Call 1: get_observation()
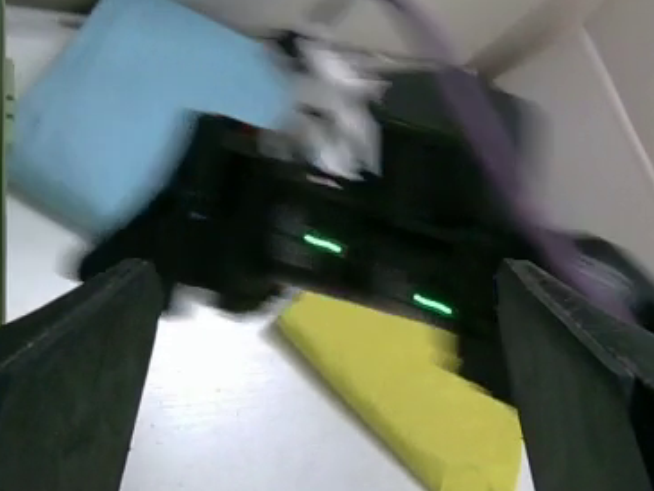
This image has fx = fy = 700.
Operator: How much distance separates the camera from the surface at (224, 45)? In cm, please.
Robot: 75.2
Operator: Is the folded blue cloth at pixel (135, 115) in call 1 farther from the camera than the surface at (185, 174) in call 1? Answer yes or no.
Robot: yes
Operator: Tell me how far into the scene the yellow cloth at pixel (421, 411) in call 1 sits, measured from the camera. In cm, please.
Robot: 69.9
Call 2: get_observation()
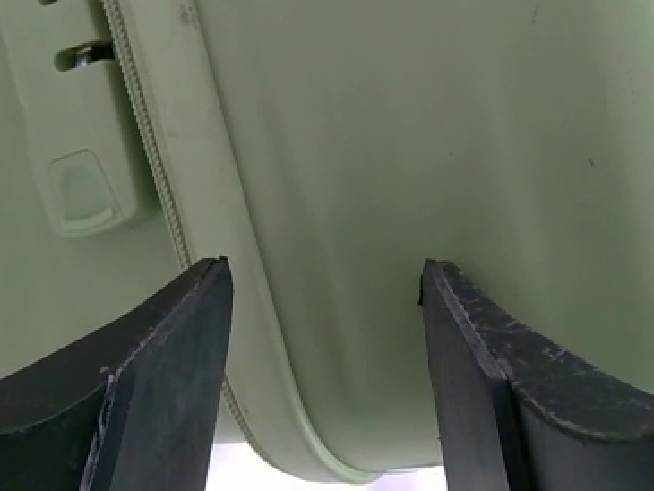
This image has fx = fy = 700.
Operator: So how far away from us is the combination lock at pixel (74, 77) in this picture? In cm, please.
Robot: 16.3
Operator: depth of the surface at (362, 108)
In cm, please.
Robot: 14.9
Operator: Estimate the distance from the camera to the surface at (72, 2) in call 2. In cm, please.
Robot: 16.1
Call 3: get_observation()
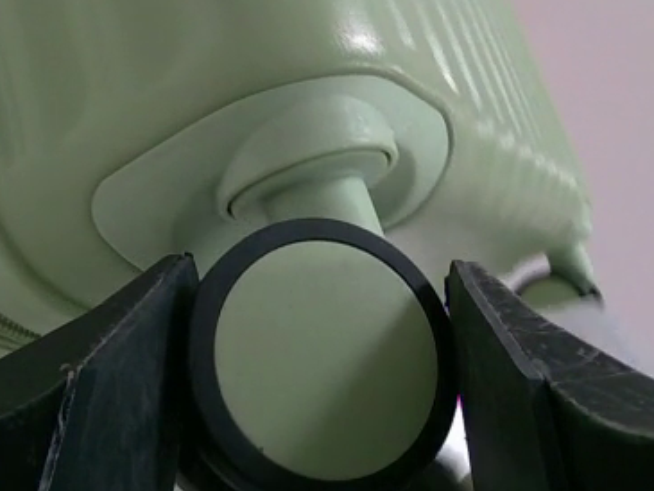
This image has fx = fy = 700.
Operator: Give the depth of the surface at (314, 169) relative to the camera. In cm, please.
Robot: 17.7
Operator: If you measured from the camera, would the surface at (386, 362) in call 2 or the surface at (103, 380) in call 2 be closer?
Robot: surface at (103, 380) in call 2
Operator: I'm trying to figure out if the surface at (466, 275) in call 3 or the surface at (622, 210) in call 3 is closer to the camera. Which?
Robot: surface at (466, 275) in call 3
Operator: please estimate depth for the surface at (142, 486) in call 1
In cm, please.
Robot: 57.6
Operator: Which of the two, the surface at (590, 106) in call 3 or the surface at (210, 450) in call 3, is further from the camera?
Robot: surface at (590, 106) in call 3
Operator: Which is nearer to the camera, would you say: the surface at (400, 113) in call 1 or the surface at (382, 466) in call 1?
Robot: surface at (400, 113) in call 1
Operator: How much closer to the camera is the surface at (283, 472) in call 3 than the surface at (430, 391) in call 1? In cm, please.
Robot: 59.4
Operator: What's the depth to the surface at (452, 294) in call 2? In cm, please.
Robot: 11.8
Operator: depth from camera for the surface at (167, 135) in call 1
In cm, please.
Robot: 68.1
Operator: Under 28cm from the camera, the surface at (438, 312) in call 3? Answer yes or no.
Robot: yes
